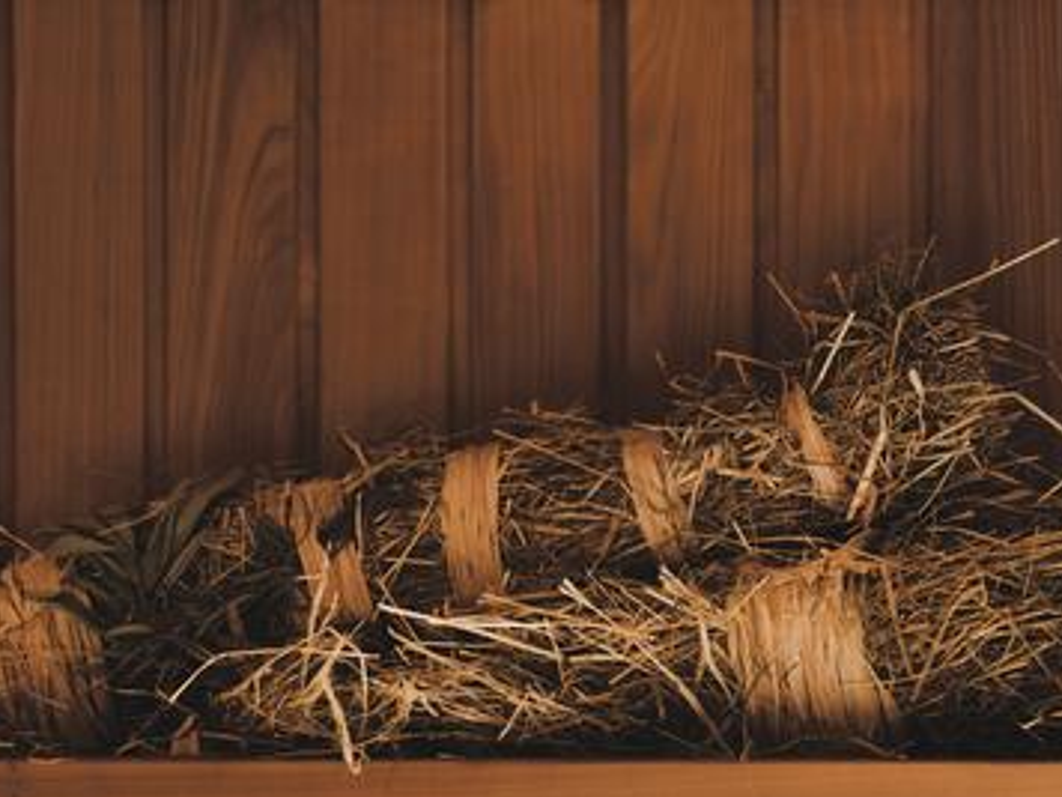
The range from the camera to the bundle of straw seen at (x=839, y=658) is 5.0 ft.
